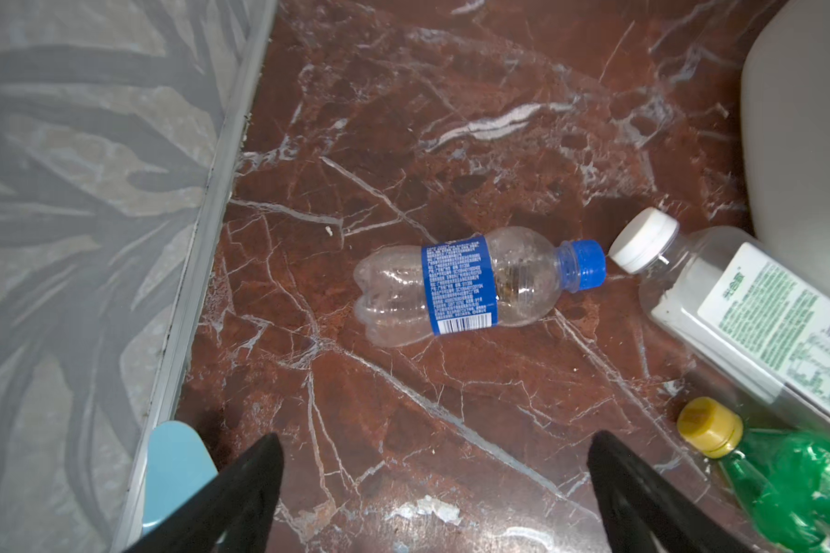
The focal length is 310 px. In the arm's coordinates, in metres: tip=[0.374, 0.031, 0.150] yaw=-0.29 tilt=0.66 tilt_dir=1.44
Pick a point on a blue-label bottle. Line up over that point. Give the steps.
Blue-label bottle: pixel (474, 287)
Going straight down, the gripper lands at: (456, 385)
Error right in the picture ≈ 0.015 m
Error up in the picture ≈ 0.060 m
Picture right, in the arm's axes = (cos(yaw), sin(yaw)) = (cos(-0.29), sin(-0.29)) = (0.958, -0.286)
Picture up, in the arm's axes = (-sin(yaw), cos(yaw)) = (0.286, 0.958)
Move = error right × picture right + error up × picture up = 0.015 × (0.958, -0.286) + 0.060 × (0.286, 0.958) = (0.032, 0.053) m
Goal = tip + move = (0.374, 0.031) + (0.032, 0.053) = (0.406, 0.084) m
Length of the move = √(0.032² + 0.053²) = 0.062 m
Lined up to begin with (within 0.02 m)? 0.062 ≥ 0.02, so no
